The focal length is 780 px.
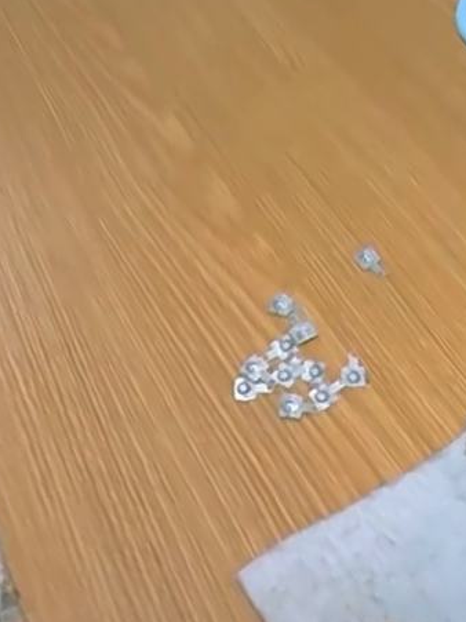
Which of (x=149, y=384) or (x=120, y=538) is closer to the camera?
(x=120, y=538)

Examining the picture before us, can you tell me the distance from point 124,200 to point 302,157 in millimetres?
98

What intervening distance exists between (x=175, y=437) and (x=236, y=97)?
22.1 cm

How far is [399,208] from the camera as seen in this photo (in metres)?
0.38

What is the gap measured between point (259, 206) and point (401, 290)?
8.6cm

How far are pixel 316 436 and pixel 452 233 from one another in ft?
0.41

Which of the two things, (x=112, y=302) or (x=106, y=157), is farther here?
(x=106, y=157)

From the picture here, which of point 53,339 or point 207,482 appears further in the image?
point 53,339

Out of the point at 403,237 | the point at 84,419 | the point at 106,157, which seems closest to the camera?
the point at 84,419

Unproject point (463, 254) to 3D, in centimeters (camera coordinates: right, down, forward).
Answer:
(10.9, -2.6, 36.1)

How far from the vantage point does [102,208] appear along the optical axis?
0.39m

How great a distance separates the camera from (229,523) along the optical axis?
0.30 metres

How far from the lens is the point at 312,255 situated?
0.37 meters

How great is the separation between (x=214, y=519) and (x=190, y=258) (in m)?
0.13

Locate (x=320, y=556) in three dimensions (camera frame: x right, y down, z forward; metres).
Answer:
(0.031, 0.085, 0.281)

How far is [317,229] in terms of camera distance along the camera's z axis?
378mm

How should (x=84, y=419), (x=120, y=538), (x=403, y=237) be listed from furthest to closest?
1. (x=403, y=237)
2. (x=84, y=419)
3. (x=120, y=538)

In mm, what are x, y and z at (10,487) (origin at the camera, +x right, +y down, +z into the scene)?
(-88, 70, 327)

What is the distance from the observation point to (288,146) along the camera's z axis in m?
0.42

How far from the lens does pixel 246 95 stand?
1.502 feet

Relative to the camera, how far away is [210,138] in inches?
16.91

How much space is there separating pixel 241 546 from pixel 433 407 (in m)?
0.10

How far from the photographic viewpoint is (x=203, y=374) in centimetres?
34.1
